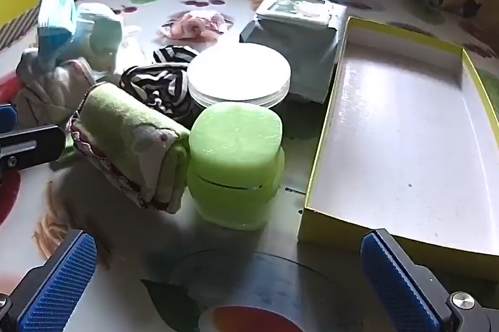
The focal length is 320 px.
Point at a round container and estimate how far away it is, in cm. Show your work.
Location: (237, 73)
Opposite edges: (187, 75), (290, 76)
Size in pixels = √((290 − 187)² + (76 − 75)²) = 103 px
Real size ≈ 6.8 cm
Depth = focal length × real size / size in pixels = 320 × 6.8 / 103 = 21.1 cm
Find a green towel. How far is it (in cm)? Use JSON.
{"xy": [141, 149], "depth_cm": 17.8}
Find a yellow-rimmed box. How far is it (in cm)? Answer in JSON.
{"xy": [411, 158], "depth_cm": 22.3}
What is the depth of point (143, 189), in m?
0.180
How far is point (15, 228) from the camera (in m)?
0.191
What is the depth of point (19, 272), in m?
0.167
